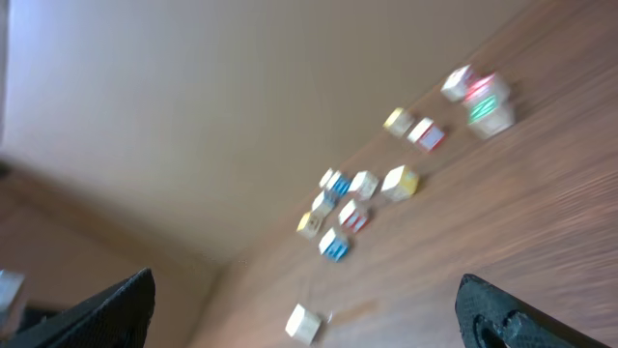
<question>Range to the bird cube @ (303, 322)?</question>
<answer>0.40 metres</answer>
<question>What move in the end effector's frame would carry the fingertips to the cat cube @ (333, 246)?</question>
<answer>right by 0.04 metres, down by 0.22 metres, forward by 0.31 metres</answer>
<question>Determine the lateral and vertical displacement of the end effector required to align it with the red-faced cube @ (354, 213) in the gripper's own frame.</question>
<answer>right by 0.07 metres, down by 0.18 metres</answer>
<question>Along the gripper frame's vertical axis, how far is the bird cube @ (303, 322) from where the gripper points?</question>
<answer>down by 0.27 metres</answer>
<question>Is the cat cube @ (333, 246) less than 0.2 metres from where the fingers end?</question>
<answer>no</answer>
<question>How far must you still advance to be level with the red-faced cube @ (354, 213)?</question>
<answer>0.33 metres</answer>
